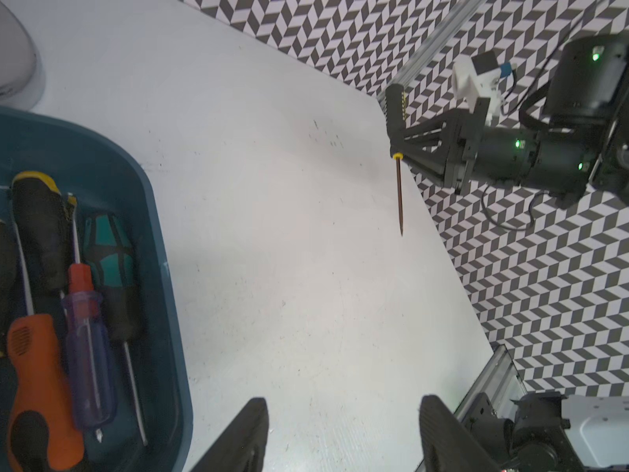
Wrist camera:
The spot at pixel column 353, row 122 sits 646 mm from the camera.
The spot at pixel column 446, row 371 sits 453 mm from the camera.
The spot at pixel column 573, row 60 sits 237 mm from the camera.
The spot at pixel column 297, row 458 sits 252 mm from the camera.
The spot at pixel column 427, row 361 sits 432 mm from the camera.
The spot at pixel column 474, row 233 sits 670 mm from the camera.
